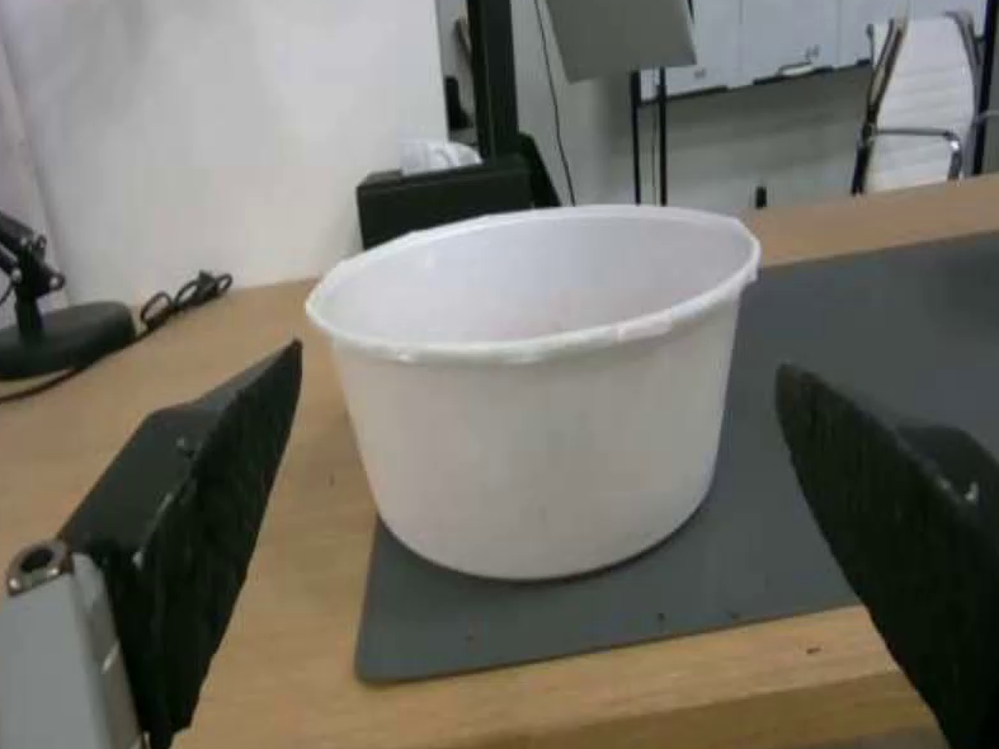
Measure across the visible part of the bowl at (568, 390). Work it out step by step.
Real span ~ 16.9 cm
Edge pixels: (350, 418), (728, 371)
Span in the image = sqrt((728 - 350)**2 + (418 - 371)**2) = 381 px
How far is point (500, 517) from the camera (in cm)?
25.5
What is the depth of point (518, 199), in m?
0.712
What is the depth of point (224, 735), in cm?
23.2
